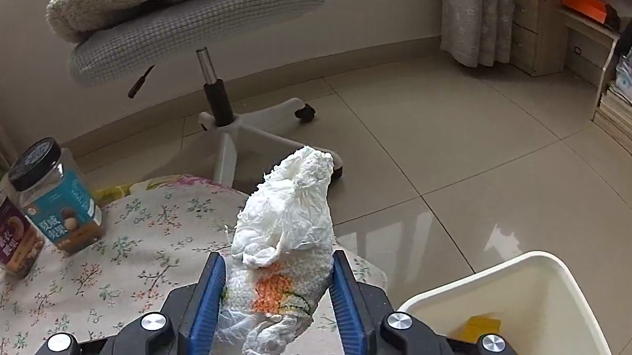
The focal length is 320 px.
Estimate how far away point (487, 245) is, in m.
0.570
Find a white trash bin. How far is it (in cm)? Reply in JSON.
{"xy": [540, 311], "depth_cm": 27.1}
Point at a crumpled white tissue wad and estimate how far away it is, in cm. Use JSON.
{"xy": [284, 248], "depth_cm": 10.3}
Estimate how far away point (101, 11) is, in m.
0.383
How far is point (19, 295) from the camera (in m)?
0.366
